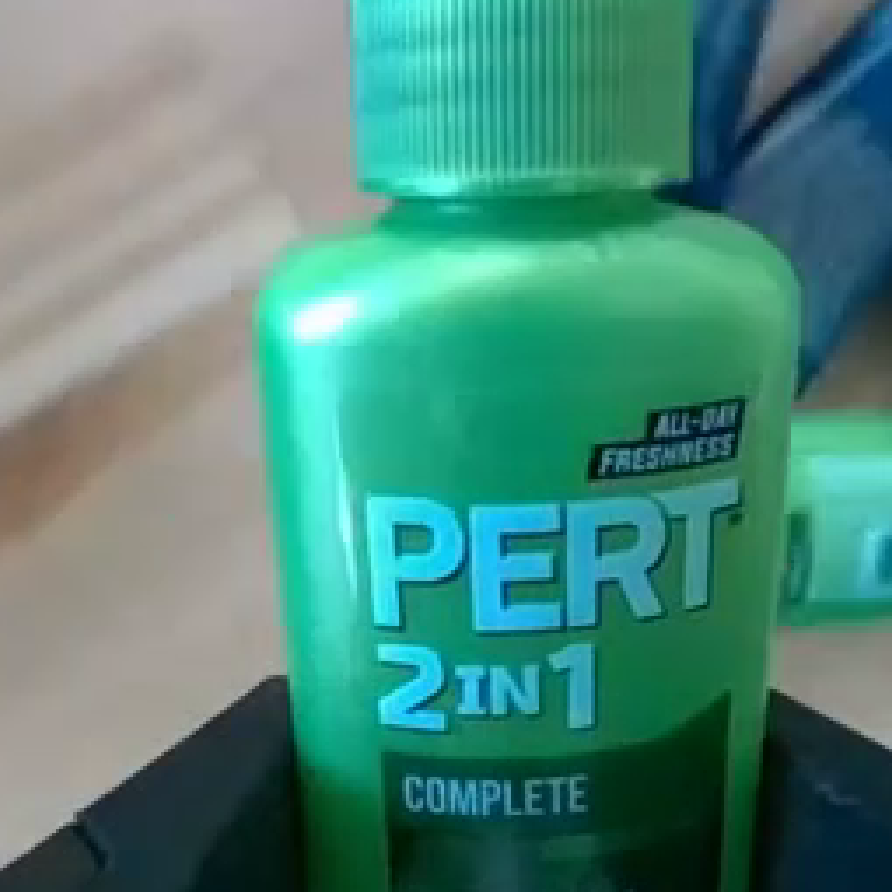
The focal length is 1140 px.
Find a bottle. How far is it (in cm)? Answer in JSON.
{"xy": [526, 341], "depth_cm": 7.0}
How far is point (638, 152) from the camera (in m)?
0.074
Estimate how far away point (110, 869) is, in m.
0.066
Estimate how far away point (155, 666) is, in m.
0.186
